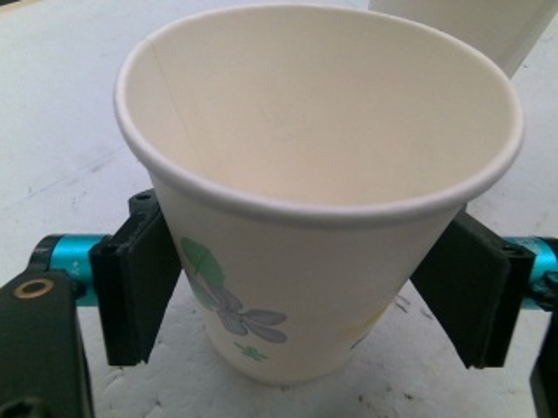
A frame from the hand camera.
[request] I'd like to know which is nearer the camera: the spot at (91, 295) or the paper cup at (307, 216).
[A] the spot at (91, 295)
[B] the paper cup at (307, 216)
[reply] [B] the paper cup at (307, 216)
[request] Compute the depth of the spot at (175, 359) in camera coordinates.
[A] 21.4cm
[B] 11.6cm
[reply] [B] 11.6cm
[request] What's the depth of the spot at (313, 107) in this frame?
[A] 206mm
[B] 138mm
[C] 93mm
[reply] [C] 93mm
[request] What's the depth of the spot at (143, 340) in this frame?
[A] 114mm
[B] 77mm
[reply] [B] 77mm
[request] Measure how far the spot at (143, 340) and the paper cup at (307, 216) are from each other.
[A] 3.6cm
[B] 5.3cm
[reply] [B] 5.3cm
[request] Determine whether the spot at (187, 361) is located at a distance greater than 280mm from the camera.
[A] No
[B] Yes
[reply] [A] No
